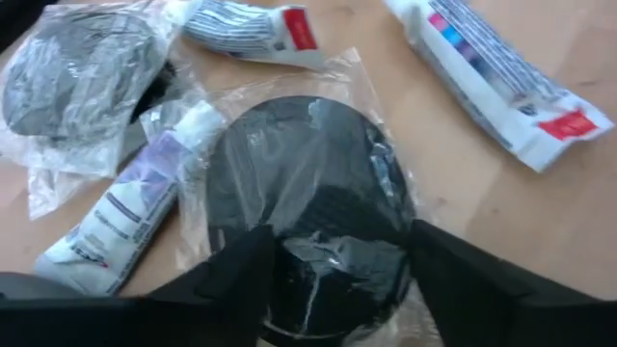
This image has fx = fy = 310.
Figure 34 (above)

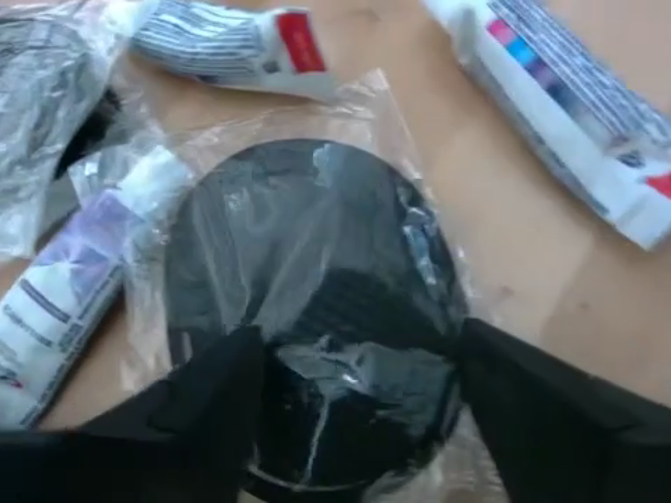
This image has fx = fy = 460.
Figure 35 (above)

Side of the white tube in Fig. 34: right.
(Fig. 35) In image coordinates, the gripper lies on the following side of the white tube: left.
